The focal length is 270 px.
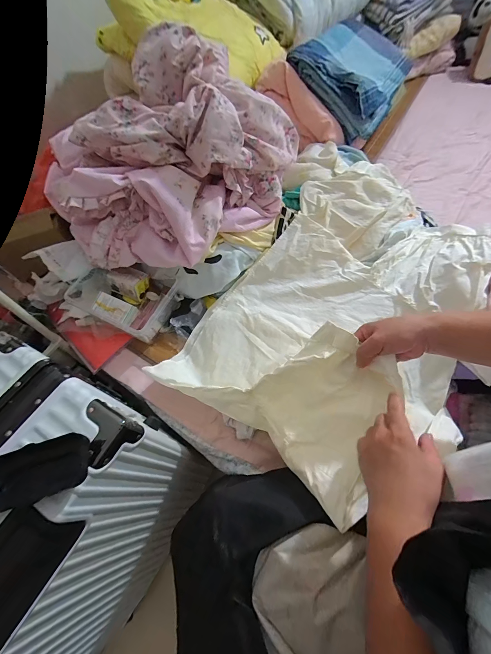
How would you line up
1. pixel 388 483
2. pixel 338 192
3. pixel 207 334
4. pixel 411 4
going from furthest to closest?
pixel 411 4 → pixel 338 192 → pixel 207 334 → pixel 388 483

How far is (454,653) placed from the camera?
0.171m

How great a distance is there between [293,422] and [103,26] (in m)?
1.014

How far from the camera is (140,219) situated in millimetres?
541

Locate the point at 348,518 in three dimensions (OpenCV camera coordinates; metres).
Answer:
(0.125, 0.232, 0.331)

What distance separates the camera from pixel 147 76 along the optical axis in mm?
488

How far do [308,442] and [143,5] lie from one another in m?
0.984

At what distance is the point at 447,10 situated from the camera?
1029 mm

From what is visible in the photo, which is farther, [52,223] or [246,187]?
[52,223]

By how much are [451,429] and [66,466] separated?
0.553 m

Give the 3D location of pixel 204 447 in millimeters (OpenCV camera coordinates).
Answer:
(-80, 238, 538)

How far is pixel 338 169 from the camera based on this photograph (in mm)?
691

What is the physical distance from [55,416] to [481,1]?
2.020m

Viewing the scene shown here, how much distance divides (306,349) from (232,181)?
356mm

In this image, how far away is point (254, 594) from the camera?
35.3 centimetres

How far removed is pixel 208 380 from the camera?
55.0 cm

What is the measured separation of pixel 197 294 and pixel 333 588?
52.5 centimetres

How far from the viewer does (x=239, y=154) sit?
50.3 cm

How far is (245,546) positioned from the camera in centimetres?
36.8

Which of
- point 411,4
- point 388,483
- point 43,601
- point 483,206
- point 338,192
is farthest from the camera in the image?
point 411,4

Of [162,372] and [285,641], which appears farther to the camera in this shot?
[162,372]

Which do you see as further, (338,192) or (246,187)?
(338,192)

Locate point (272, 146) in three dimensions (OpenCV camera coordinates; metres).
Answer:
(0.053, -0.350, 0.528)
